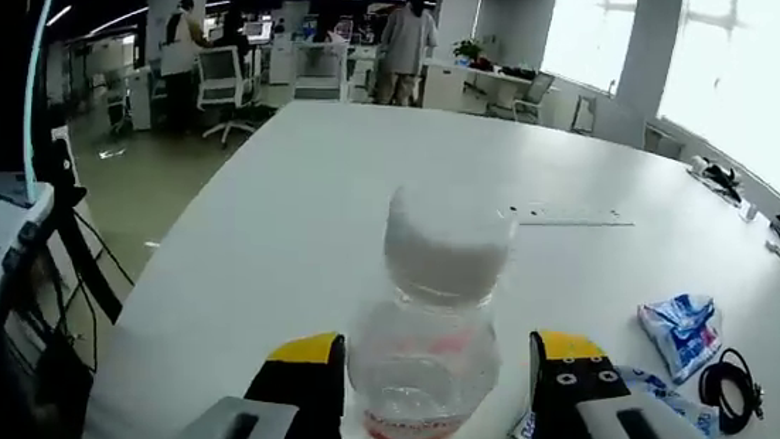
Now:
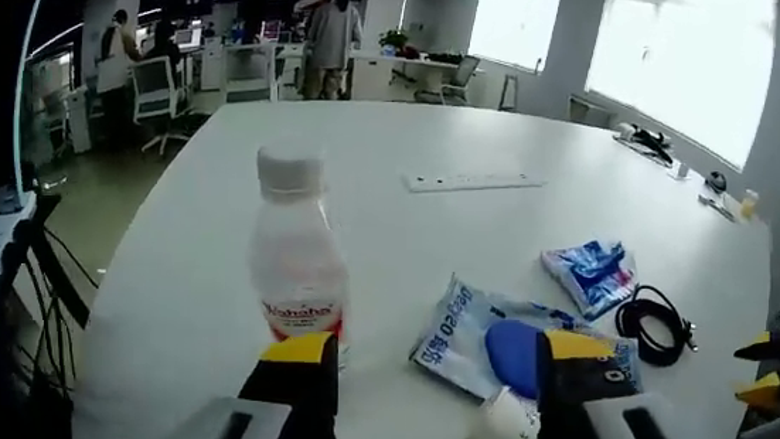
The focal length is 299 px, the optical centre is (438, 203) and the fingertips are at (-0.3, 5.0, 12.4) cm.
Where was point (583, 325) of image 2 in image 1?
[673, 392]
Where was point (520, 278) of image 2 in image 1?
[614, 336]
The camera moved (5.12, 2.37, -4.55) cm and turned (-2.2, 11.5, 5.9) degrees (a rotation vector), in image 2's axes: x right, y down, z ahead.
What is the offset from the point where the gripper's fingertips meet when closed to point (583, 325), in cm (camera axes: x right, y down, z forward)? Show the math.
Same point in image 1: (673, 392)
Lens distortion: too large to triangulate
Depth ≈ 26.8 cm
Right of the camera ≈ 15.3 cm
Down from the camera ≈ 12.8 cm
From the fingertips = (right, down, depth) − fingertips = (15.3, 12.8, 26.8) − (-0.3, 5.0, 12.4) = (15.6, 7.8, 14.4) cm
If I closed now, would that point be between the fingertips? no
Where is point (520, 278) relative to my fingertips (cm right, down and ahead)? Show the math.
Same point in image 1: (614, 336)
Lens distortion: too large to triangulate
Depth ≈ 33.2 cm
Right of the camera ≈ 9.6 cm
Down from the camera ≈ 8.8 cm
From the fingertips = (right, down, depth) − fingertips = (9.6, 8.8, 33.2) − (-0.3, 5.0, 12.4) = (9.9, 3.8, 20.8) cm
If I closed now, would that point be between the fingertips? no
